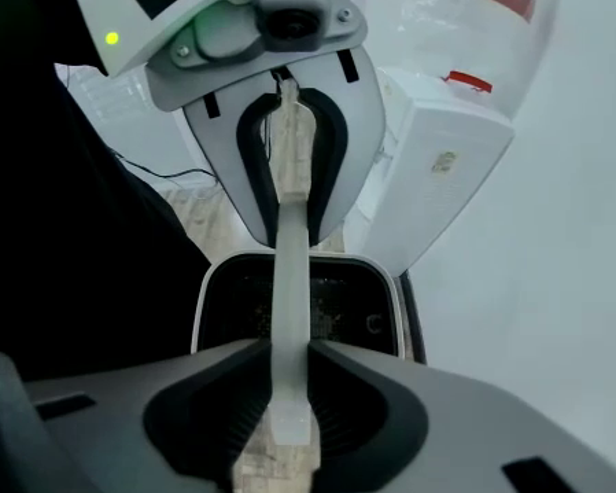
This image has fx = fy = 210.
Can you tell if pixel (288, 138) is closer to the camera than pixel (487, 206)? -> No
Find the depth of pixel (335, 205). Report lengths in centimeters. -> 12.2 cm
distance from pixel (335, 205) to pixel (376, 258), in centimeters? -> 81.4 cm
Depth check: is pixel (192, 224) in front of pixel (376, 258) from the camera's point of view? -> No
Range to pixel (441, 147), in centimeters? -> 39.2 cm
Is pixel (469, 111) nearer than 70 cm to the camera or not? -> Yes
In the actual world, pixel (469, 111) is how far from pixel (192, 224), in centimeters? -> 142.8 cm
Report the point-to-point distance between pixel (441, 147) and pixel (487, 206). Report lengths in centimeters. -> 25.3 cm
